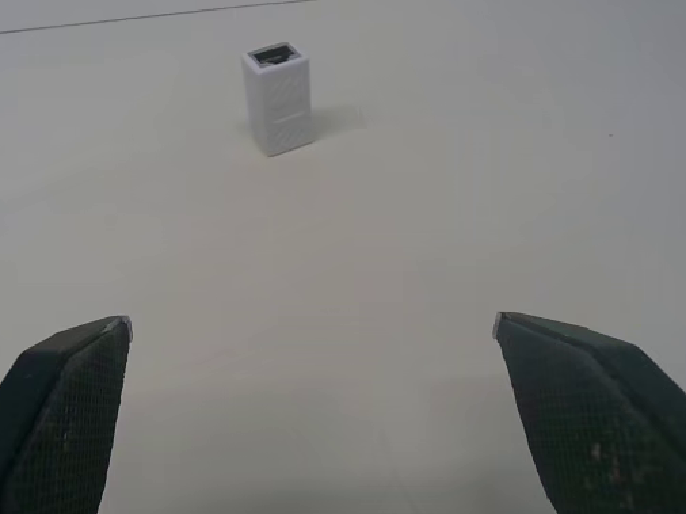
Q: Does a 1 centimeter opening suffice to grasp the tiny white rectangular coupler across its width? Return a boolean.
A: False
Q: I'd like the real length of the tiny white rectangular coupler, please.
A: Roughly 3.9 centimeters.
